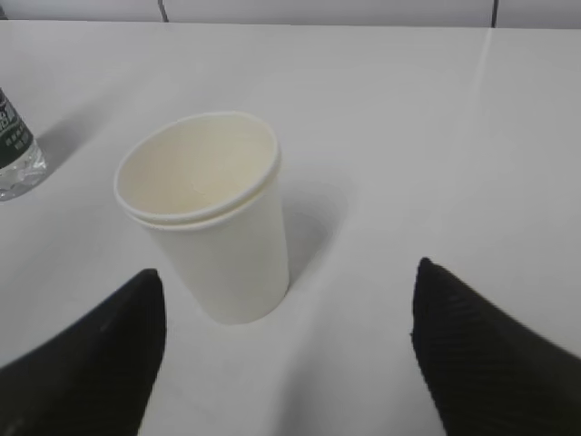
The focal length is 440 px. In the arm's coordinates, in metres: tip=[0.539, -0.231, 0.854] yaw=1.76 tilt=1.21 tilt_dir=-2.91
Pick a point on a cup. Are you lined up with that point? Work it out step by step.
Cup: pixel (213, 218)
Spot straight below the gripper: (313, 419)
Error right in the image: about -0.030 m
Error up in the image: about 0.049 m
Image right, in the arm's axes = (cos(yaw), sin(yaw)) = (cos(1.76), sin(1.76)) = (-0.188, 0.982)
Image up, in the arm's axes = (-sin(yaw), cos(yaw)) = (-0.982, -0.188)
Move = error right * image right + error up * image up = -0.030 * (-0.188, 0.982) + 0.049 * (-0.982, -0.188) = (-0.042, -0.039) m
Goal = tip + move = (0.539, -0.231) + (-0.042, -0.039) = (0.497, -0.270) m
Distance to move = sqrt((-0.042)^2 + (-0.039)^2) = 0.057 m
Lined up (within 0.02 m)? 0.057 >= 0.02, so no
